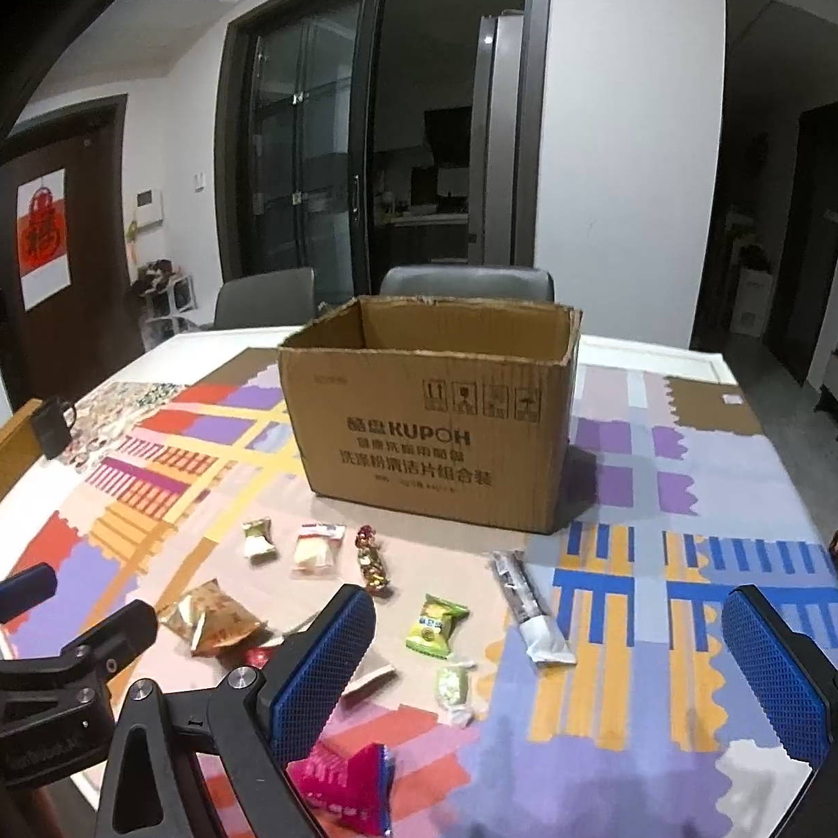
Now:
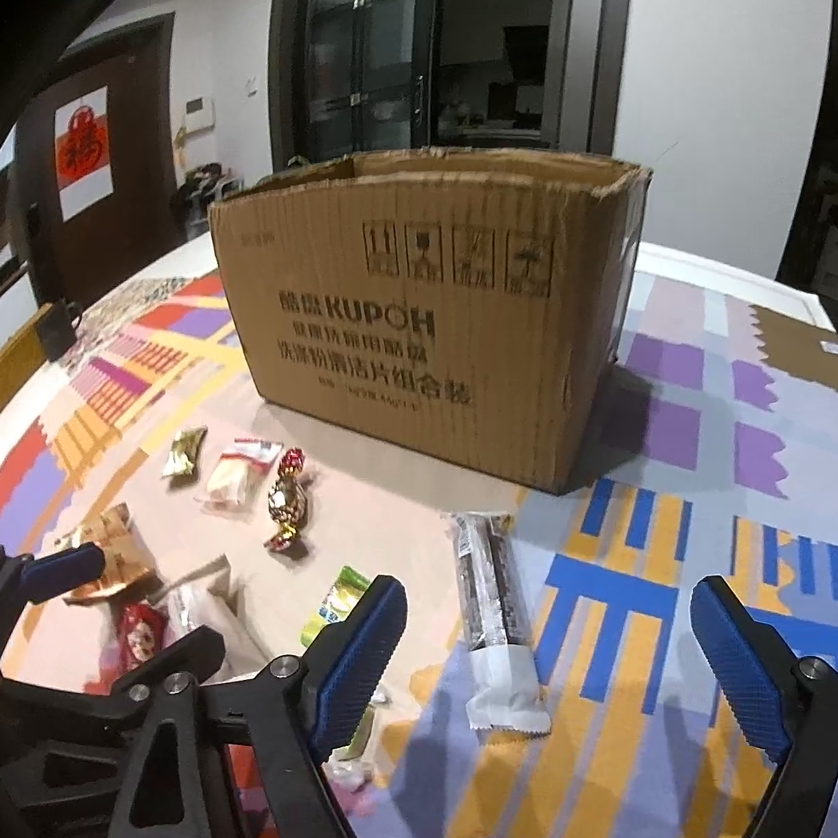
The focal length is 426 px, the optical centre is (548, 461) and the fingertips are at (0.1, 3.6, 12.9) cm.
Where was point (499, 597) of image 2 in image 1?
[530, 591]
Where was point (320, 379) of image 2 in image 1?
[376, 476]
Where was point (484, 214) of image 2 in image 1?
[502, 378]
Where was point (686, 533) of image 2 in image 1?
[633, 545]
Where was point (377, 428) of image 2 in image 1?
[420, 507]
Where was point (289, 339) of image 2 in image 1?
[352, 450]
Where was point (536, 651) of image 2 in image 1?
[557, 620]
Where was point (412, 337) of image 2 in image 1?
[454, 447]
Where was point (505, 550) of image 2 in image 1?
[525, 569]
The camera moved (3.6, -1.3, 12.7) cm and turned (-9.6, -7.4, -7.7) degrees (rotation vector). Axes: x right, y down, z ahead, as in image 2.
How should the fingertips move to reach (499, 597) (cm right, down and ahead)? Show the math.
Same point in image 1: (530, 591)
Lens distortion: small
Without the rotation = (530, 591) rotated by (9.6, 7.4, 7.7) degrees = (573, 516)
Shift in y = 516 - 597 = -81 px
Pixels from centre = 516 - 461 = 55 px
Depth = (focal length × move down - pixels from centre × move ahead) / shift = (426 × (-1.3) - 55 × 12.7) / (-81) = (-553.8 - 698.5) / (-81) = -1252.3 / (-81) = 15.5 cm
Right of the camera ≈ -1.9 cm
Down from the camera ≈ 5.1 cm
From the fingertips = (right, down, depth) - fingertips = (-1.9, 5.1, 15.5) - (0.1, 3.6, 12.9) = (-2.0, 1.5, 2.6) cm
Is that point where the fingertips would close? no
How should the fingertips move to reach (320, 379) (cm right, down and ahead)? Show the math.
Same point in image 1: (376, 476)
Lens distortion: too large to triangulate
Depth ≈ 21.6 cm
Right of the camera ≈ -13.1 cm
Down from the camera ≈ -4.7 cm
From the fingertips = (right, down, depth) - fingertips = (-13.1, -4.7, 21.6) - (0.1, 3.6, 12.9) = (-13.2, -8.3, 8.7) cm
Is that point where the fingertips would close? no
